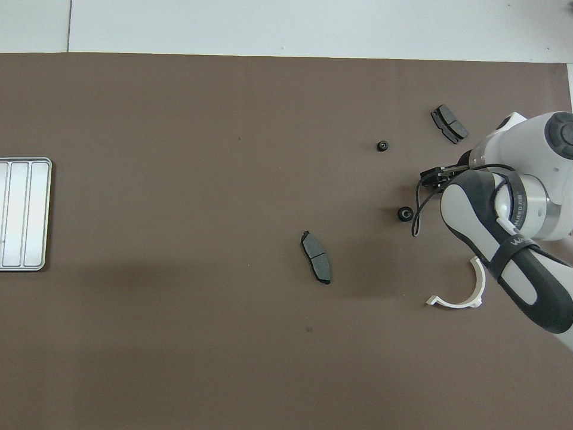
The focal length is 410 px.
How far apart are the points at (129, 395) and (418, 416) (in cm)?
58.7
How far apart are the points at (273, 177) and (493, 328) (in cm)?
55.7
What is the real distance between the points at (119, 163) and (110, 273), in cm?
23.8
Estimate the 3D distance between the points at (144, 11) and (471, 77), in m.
0.764
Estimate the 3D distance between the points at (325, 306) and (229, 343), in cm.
21.5
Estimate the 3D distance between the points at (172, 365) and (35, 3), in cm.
87.5
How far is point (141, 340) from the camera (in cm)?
84.7
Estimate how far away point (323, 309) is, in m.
0.852
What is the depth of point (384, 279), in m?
0.862
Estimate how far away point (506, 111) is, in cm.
92.2
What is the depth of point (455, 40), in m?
0.941
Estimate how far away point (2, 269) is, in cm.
85.2
